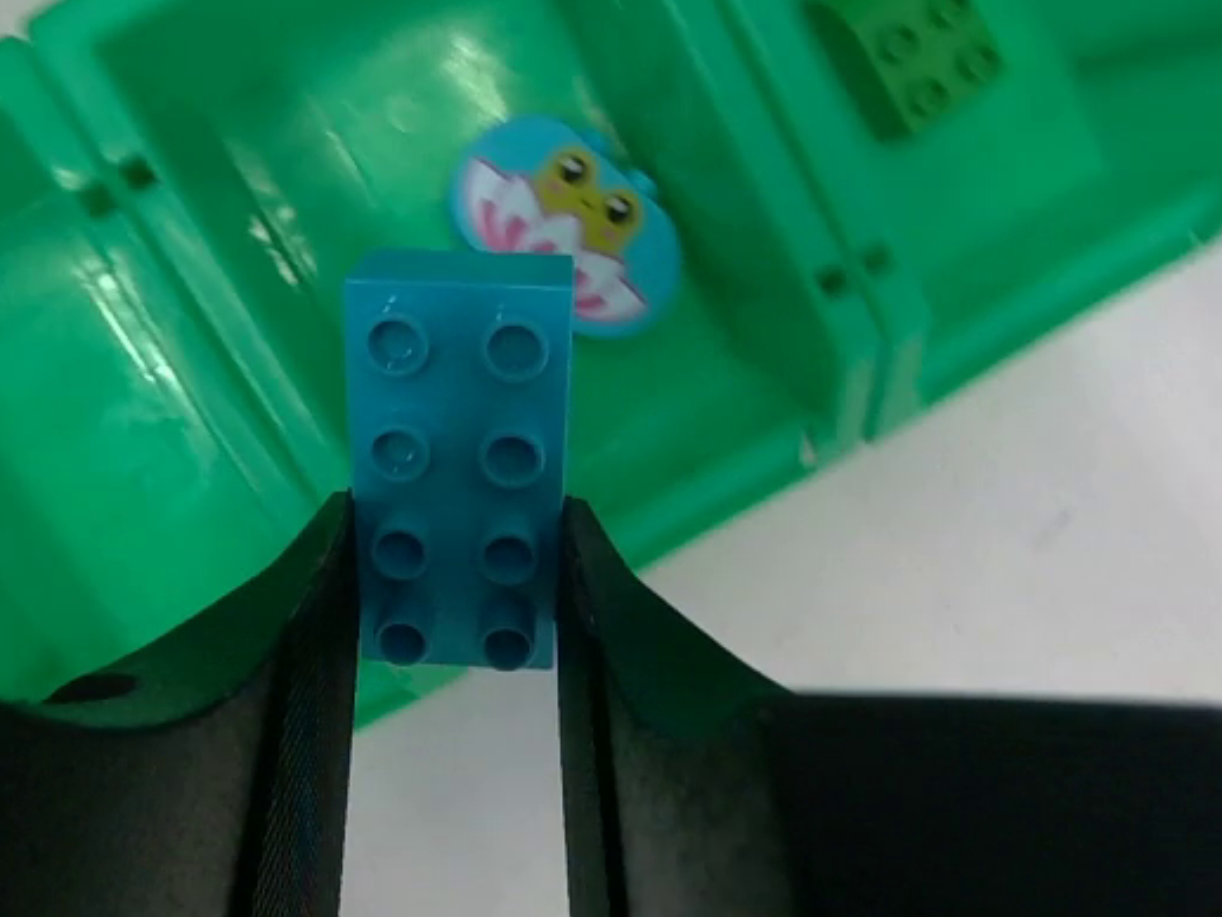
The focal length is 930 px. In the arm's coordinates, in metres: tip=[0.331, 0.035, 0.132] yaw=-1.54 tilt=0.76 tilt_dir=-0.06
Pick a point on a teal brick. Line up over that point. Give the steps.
Teal brick: at (455, 459)
Spot straight below the gripper: (465, 512)
Offset right in the image ≈ -0.003 m
Offset up in the image ≈ 0.012 m
Image right, in the arm's axes = (cos(yaw), sin(yaw)) = (cos(-1.54), sin(-1.54)) = (0.031, -1.000)
Image up, in the arm's axes = (-sin(yaw), cos(yaw)) = (1.000, 0.031)
Move = offset right × image right + offset up × image up = -0.003 × (0.031, -1.000) + 0.012 × (1.000, 0.031) = (0.012, 0.003) m
Goal = tip + move = (0.331, 0.035) + (0.012, 0.003) = (0.343, 0.038) m
Distance to move = √(0.012² + 0.003²) = 0.012 m
Lined up before moving (within 0.02 m)? 0.012 < 0.02, so yes
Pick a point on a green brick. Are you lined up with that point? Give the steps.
Green brick: at (906, 38)
Spot straight below the gripper: (465, 512)
Offset right in the image ≈ 0.117 m
Offset up in the image ≈ 0.101 m
Image right, in the arm's axes = (cos(yaw), sin(yaw)) = (cos(-1.54), sin(-1.54)) = (0.031, -1.000)
Image up, in the arm's axes = (-sin(yaw), cos(yaw)) = (1.000, 0.031)
Move = offset right × image right + offset up × image up = 0.117 × (0.031, -1.000) + 0.101 × (1.000, 0.031) = (0.105, -0.114) m
Goal = tip + move = (0.331, 0.035) + (0.105, -0.114) = (0.436, -0.079) m
Distance to move = √(0.105² + (-0.114)²) = 0.155 m
Lined up (within 0.02 m)? 0.155 ≥ 0.02, so no
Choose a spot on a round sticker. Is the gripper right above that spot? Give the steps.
Round sticker: at (559, 220)
Spot straight below the gripper: (465, 512)
Offset right in the image ≈ 0.025 m
Offset up in the image ≈ 0.052 m
Image right, in the arm's axes = (cos(yaw), sin(yaw)) = (cos(-1.54), sin(-1.54)) = (0.031, -1.000)
Image up, in the arm's axes = (-sin(yaw), cos(yaw)) = (1.000, 0.031)
Move = offset right × image right + offset up × image up = 0.025 × (0.031, -1.000) + 0.052 × (1.000, 0.031) = (0.053, -0.023) m
Goal = tip + move = (0.331, 0.035) + (0.053, -0.023) = (0.384, 0.012) m
Distance to move = √(0.053² + (-0.023)²) = 0.058 m
Lined up (within 0.02 m)? 0.058 ≥ 0.02, so no
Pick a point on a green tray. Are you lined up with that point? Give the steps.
Green tray: at (10, 374)
Spot straight below the gripper: (465, 512)
Offset right in the image ≈ -0.125 m
Offset up in the image ≈ 0.011 m
Image right, in the arm's axes = (cos(yaw), sin(yaw)) = (cos(-1.54), sin(-1.54)) = (0.031, -1.000)
Image up, in the arm's axes = (-sin(yaw), cos(yaw)) = (1.000, 0.031)
Move = offset right × image right + offset up × image up = -0.125 × (0.031, -1.000) + 0.011 × (1.000, 0.031) = (0.007, 0.125) m
Goal = tip + move = (0.331, 0.035) + (0.007, 0.125) = (0.338, 0.160) m
Distance to move = √(0.007² + 0.125²) = 0.125 m
Lined up (within 0.02 m)? 0.125 ≥ 0.02, so no
